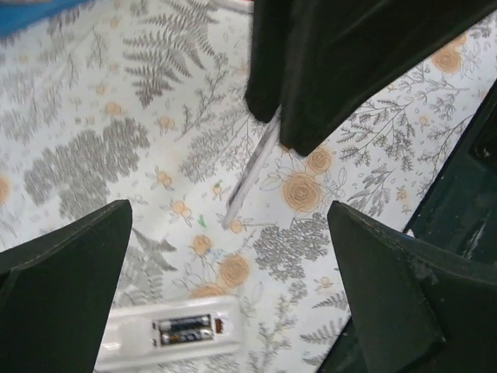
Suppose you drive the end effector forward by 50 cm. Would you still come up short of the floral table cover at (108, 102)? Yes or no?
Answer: no
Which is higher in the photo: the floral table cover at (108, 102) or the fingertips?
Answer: In the photo, the floral table cover at (108, 102) appears higher than the fingertips.
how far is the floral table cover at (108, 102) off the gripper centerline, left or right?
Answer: About 0.14 m to the left.
